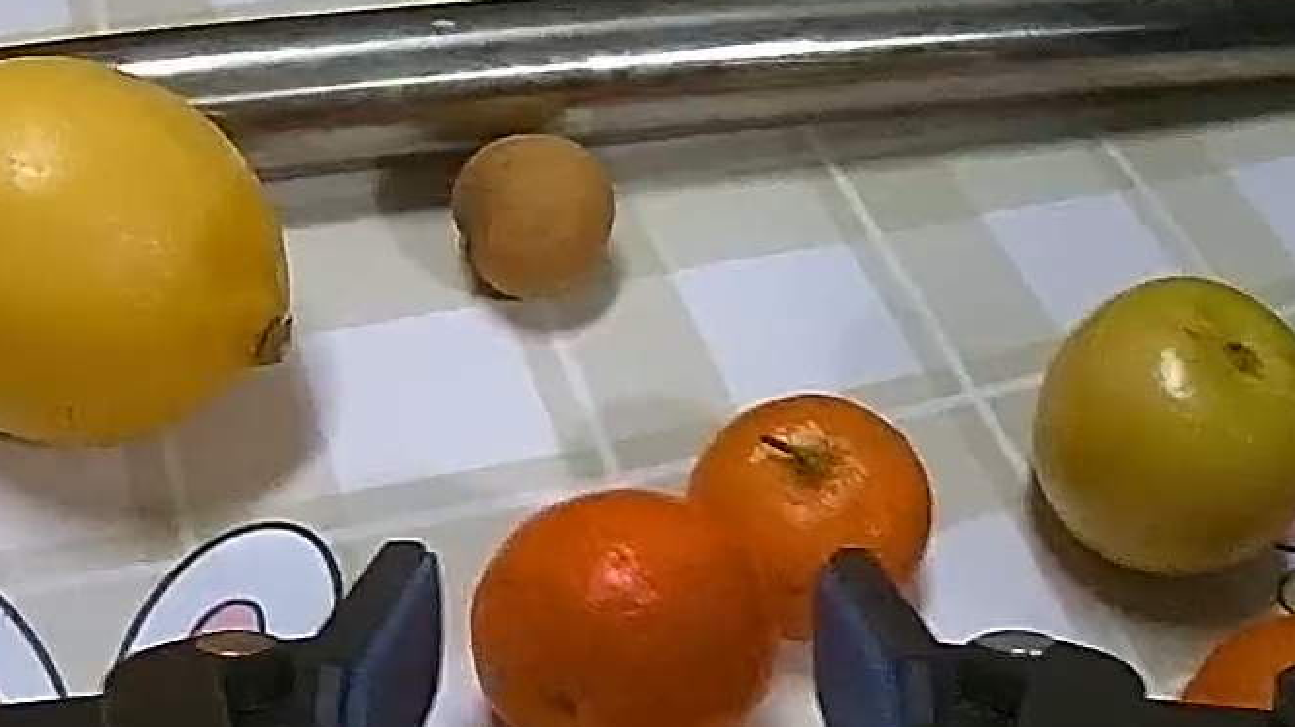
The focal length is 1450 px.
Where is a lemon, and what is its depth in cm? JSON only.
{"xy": [76, 253], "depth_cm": 17.9}
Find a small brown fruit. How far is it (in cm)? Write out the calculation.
Location: (533, 220)
Edges: (532, 133), (532, 304)
Apparent size = 304 − 133 = 171 px
Physical size ≈ 2.8 cm
Distance = focal length × physical size ÷ apparent size = 1450 × 2.8 ÷ 171 = 23.7 cm
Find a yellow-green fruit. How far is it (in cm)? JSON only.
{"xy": [1185, 418], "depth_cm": 19.1}
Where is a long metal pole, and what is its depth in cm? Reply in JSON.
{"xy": [650, 69], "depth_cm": 25.5}
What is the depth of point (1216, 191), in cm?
28.9
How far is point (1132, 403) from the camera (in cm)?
19.6
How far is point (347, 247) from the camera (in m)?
0.242
